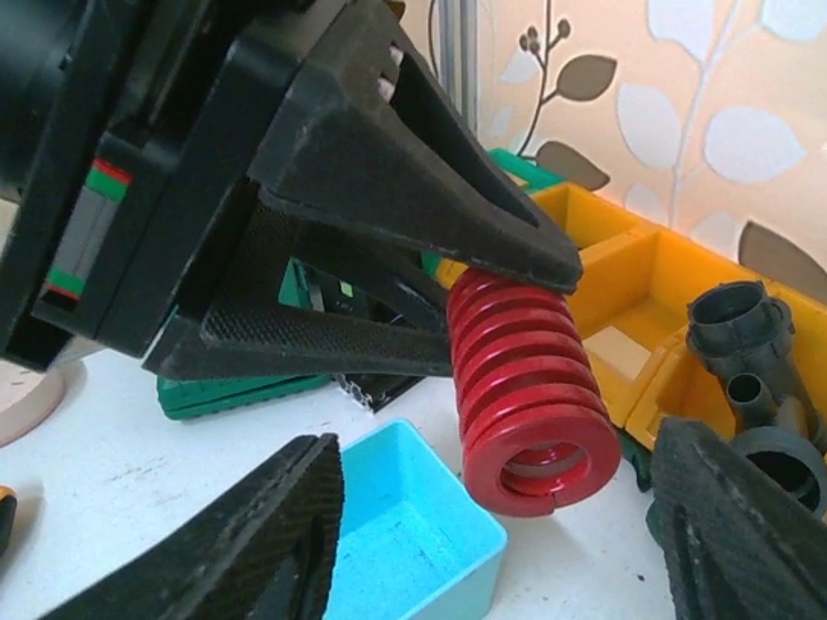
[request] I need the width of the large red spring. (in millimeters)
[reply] ~26 millimeters
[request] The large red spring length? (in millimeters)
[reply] ~44 millimeters
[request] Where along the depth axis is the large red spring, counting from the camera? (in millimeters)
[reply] ~100 millimeters
